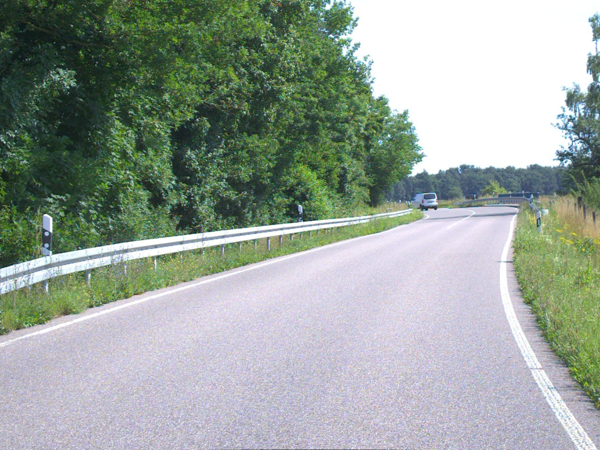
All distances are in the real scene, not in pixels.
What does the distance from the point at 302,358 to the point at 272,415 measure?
3185mm

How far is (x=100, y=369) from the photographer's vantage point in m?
11.2

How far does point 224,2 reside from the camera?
2351 centimetres

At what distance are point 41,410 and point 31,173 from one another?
13.2 metres

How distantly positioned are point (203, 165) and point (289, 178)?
16.2 m

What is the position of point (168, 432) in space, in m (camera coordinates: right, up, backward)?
(-0.85, -1.33, -8.31)

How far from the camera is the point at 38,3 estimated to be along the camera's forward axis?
68.3 feet

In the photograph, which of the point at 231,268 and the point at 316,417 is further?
the point at 231,268

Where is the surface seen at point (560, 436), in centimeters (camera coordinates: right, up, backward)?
(169, -136, -834)

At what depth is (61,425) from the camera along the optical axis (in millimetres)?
8550

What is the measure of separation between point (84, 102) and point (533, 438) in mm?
18236

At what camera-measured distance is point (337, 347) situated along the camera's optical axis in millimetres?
12923

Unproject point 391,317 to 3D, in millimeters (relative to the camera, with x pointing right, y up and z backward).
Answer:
(1140, -1145, -16064)

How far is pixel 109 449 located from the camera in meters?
7.78

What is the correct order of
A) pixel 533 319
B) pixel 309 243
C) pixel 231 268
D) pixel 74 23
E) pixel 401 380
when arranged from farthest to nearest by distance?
1. pixel 309 243
2. pixel 231 268
3. pixel 74 23
4. pixel 533 319
5. pixel 401 380

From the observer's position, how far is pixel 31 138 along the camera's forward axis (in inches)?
865

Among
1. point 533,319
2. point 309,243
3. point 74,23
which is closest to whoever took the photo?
point 533,319

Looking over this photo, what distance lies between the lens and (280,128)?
44.3 meters

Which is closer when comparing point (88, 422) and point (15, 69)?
point (88, 422)

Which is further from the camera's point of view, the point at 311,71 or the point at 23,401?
the point at 311,71

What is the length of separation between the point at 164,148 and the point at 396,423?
2232 centimetres

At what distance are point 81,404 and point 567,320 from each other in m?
6.37

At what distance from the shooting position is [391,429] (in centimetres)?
859
